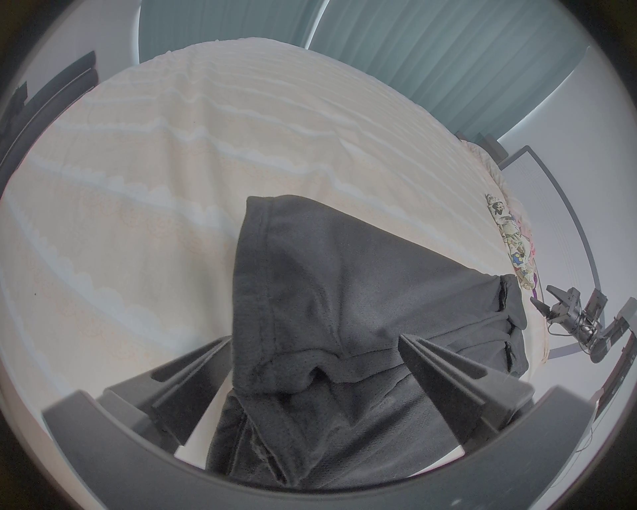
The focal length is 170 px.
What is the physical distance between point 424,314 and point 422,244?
0.276ft

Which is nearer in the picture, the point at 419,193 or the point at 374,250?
the point at 374,250

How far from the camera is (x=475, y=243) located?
0.251 metres

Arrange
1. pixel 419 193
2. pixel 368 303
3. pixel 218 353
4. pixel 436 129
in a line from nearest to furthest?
pixel 218 353 < pixel 368 303 < pixel 419 193 < pixel 436 129

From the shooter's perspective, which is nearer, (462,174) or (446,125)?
(462,174)

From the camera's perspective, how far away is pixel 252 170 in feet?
0.437

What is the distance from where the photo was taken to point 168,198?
98mm

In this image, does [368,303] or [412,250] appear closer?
[368,303]

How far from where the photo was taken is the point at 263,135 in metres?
0.155

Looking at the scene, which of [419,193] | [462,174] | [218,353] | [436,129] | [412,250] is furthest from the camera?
[436,129]

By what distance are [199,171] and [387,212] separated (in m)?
0.182

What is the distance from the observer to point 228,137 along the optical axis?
0.138 meters

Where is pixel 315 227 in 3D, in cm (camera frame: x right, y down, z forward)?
(-0.1, -1.9, 11.8)

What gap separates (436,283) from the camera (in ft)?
0.482

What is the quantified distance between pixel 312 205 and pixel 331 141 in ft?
0.408

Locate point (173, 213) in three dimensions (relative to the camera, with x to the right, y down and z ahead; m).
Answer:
(-0.099, -0.028, 0.096)

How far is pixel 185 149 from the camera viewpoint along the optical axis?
0.116 m

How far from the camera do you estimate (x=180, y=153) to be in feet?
0.372

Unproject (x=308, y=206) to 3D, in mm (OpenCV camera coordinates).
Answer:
(-7, -36, 125)

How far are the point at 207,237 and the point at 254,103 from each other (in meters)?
0.204

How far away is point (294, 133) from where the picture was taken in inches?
6.81

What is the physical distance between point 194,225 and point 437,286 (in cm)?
21.0

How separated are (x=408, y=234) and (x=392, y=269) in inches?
2.73
